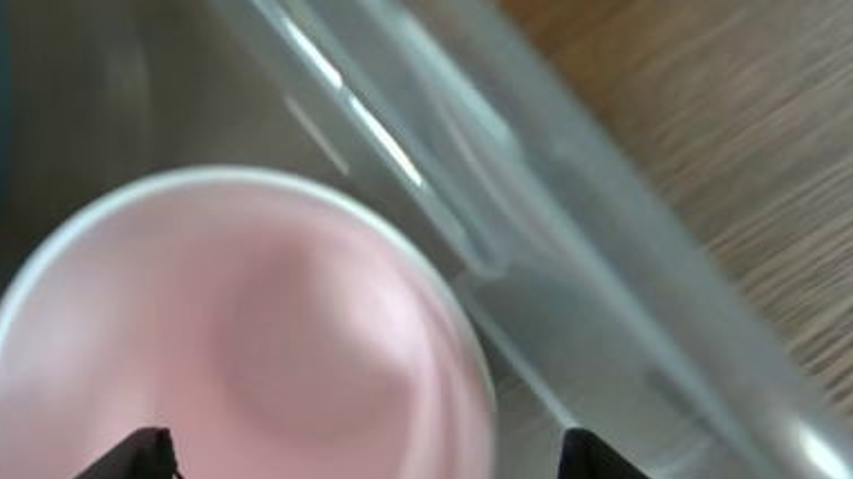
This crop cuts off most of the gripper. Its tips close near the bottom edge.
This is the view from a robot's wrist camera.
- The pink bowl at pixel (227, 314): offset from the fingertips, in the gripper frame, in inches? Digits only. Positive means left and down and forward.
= (+1.3, +0.9, +2.7)
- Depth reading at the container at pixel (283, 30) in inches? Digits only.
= 7.8
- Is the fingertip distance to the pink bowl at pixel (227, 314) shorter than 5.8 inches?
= Yes.
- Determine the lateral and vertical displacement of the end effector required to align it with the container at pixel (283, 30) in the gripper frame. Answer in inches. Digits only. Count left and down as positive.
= (+0.9, -1.1)
